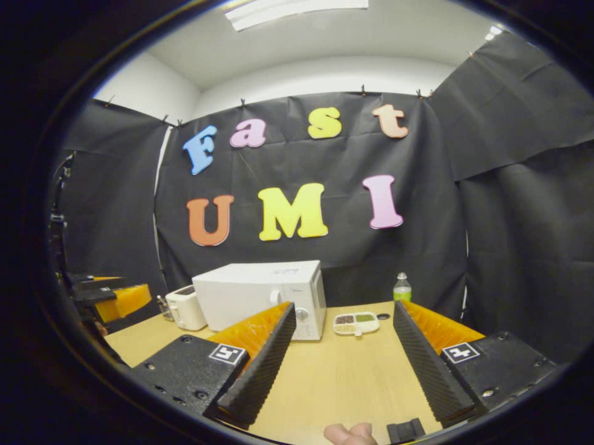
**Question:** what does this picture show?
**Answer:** a fisheye view of a wooden table with a white microwave and a few other items on it, in front of black curtains with colorful letters, and gripper fingers in the foreground.

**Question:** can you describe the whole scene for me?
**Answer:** a light wooden table stands in a space closed off by black curtains, with big colorful letters spelling "fast umi" on the back one. on the table there's a white microwave, a smaller white item to its left, a divided tray and a clear bottle with a green label. black and orange gripper fingers reach in from the sides, and a bit of someone's hand shows at the bottom.

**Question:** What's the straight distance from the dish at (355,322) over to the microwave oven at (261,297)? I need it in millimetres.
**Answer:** 359

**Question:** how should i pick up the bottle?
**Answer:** grip it gently around the sides of its body and lift it straight up, keeping it upright.

